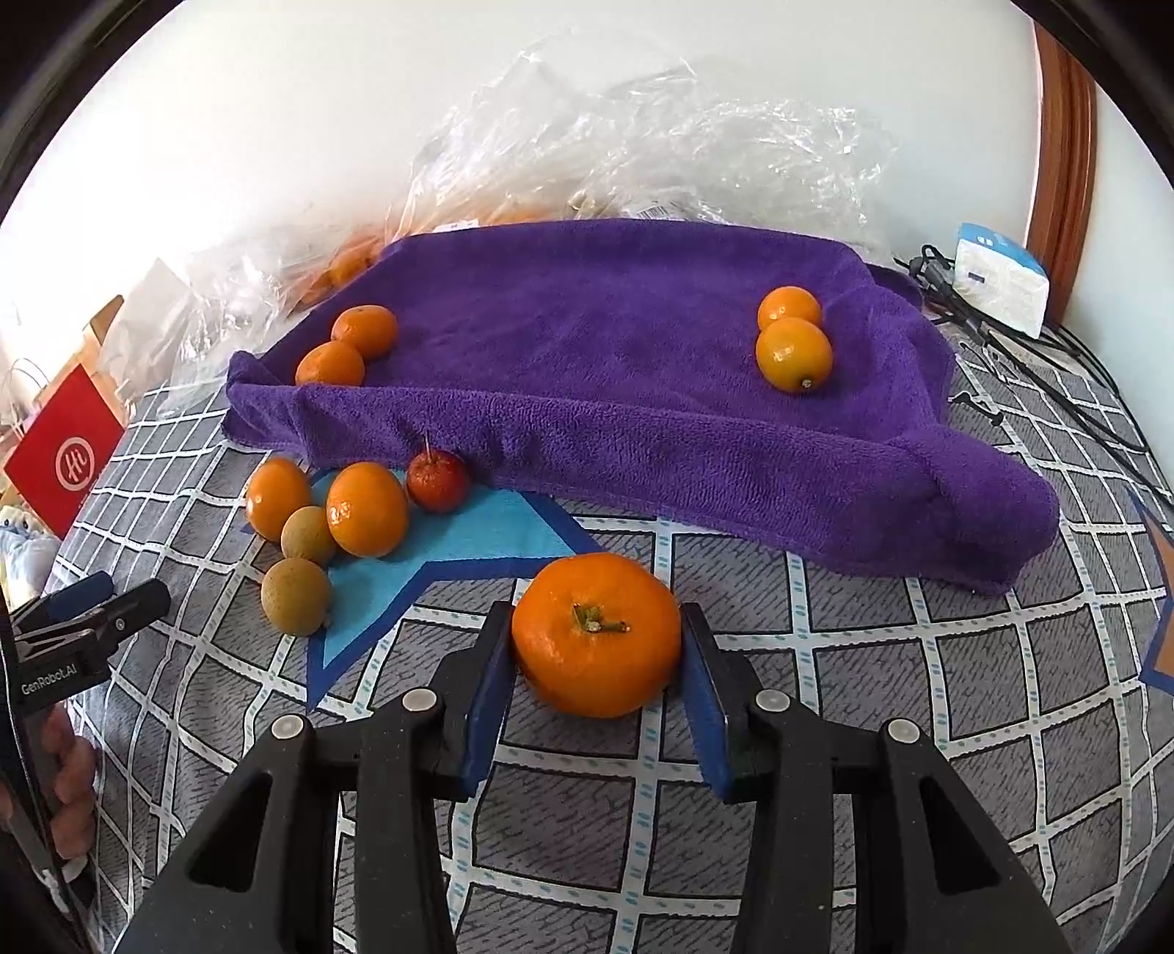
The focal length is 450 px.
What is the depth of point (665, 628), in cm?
9.7
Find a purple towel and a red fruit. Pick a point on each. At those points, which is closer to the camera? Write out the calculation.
Purple towel: at (624, 368), depth: about 19.9 cm
Red fruit: at (437, 479), depth: about 15.3 cm
Depths: 15.3 < 19.9
Closer to the camera: red fruit
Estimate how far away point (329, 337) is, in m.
0.238
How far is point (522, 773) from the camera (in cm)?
10.0
